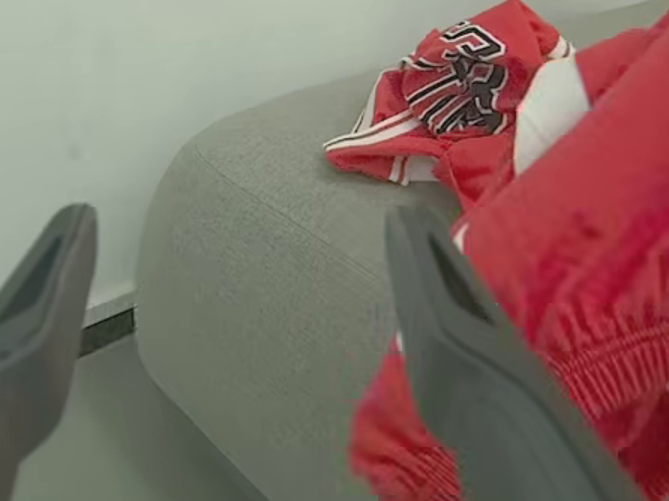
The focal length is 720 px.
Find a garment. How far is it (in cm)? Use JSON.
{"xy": [431, 135], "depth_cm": 50.4}
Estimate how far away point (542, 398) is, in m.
0.076
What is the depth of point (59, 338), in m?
0.090
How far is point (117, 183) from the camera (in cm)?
71.8
